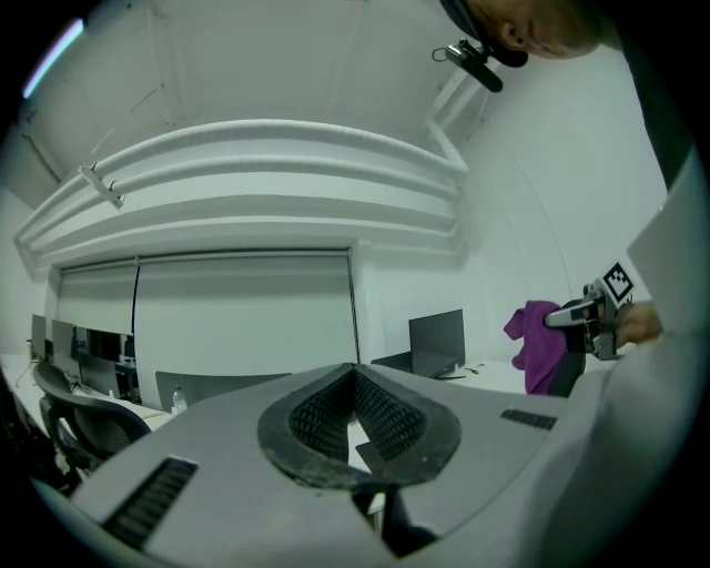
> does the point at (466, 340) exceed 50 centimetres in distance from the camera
yep
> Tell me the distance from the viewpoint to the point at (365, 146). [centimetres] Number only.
67.4
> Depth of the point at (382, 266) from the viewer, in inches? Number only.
45.4
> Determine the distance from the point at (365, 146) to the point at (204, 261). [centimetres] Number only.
126.5
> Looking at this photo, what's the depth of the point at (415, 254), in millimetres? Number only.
1282
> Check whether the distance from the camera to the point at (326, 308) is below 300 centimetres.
yep
